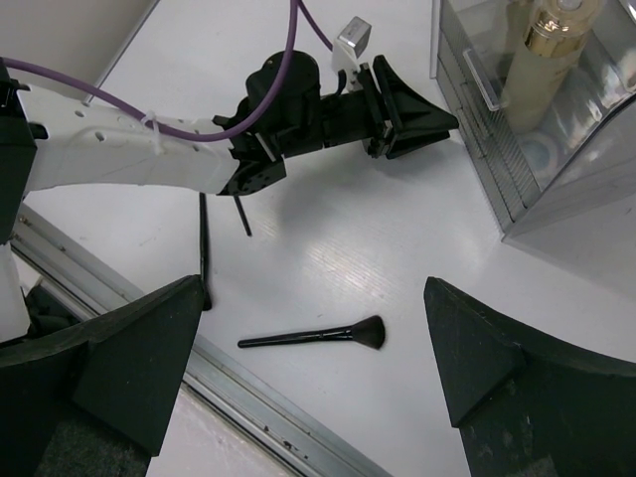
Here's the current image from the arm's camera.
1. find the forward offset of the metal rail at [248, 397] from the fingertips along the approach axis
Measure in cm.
8.0 centimeters ahead.
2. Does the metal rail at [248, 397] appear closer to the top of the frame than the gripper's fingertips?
No.
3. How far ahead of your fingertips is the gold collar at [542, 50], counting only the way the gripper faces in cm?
Estimated 20.6 centimeters.
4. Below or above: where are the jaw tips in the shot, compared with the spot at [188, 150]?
The jaw tips appear below the spot at [188, 150] in the shot.
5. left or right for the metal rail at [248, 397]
Pretty sure it's left.
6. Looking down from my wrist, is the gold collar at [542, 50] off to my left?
no
